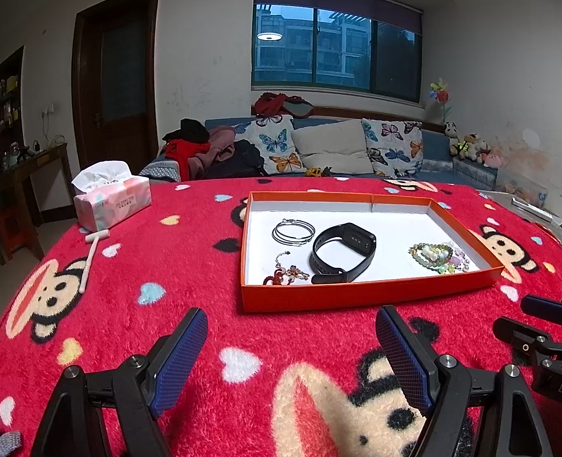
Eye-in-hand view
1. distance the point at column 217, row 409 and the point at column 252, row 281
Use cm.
About 12.6 centimeters.
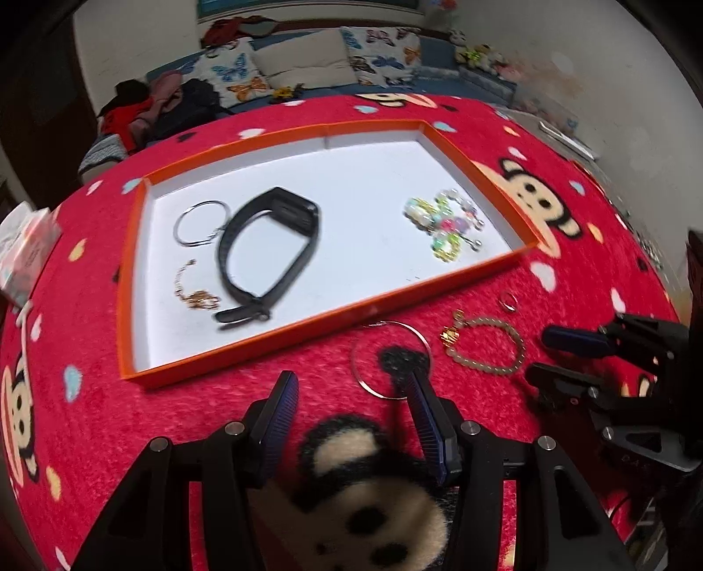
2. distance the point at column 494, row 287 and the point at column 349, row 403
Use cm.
About 13.7 centimeters.
